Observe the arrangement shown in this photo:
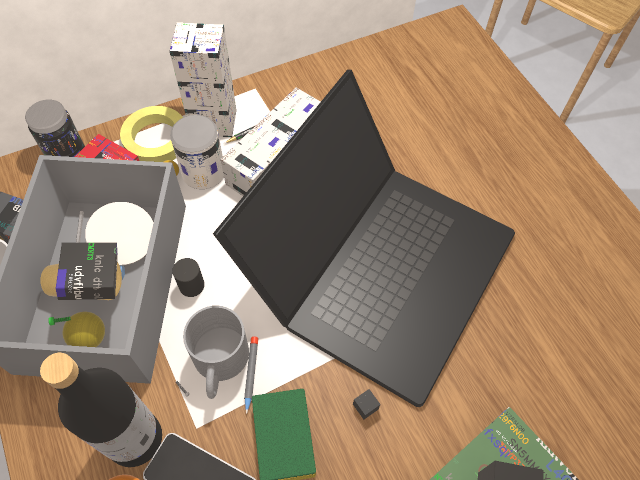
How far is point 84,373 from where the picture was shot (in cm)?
62.4

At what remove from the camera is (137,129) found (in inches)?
43.52

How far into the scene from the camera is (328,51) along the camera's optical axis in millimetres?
1219

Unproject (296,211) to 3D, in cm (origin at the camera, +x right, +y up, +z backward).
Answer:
(-3.4, 4.1, -89.2)

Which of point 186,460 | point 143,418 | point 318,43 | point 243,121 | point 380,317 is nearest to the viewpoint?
point 143,418

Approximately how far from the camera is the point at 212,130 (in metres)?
0.975

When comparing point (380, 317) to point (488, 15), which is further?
point (488, 15)

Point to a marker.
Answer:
(251,372)

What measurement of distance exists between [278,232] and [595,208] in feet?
1.807

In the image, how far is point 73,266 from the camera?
2.738 feet

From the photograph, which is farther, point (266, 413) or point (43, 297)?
point (43, 297)

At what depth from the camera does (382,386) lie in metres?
0.886

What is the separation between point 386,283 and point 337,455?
0.263 m

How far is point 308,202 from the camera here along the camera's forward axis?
2.979ft

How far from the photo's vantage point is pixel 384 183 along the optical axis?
3.435 feet

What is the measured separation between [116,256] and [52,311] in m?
0.159

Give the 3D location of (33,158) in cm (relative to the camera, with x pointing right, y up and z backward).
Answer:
(-49.6, 14.1, -108.0)

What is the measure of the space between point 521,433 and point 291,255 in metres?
0.396
